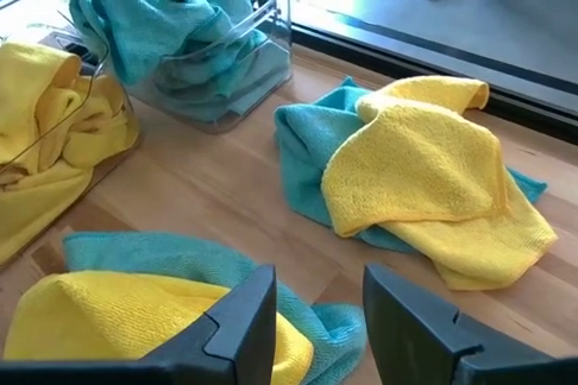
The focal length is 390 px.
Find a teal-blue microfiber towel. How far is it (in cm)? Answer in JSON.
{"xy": [155, 253], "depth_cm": 32.1}
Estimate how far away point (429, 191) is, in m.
0.298
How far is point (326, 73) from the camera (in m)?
0.478
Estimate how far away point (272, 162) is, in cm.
40.1
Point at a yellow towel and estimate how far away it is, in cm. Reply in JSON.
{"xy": [419, 180], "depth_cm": 29.9}
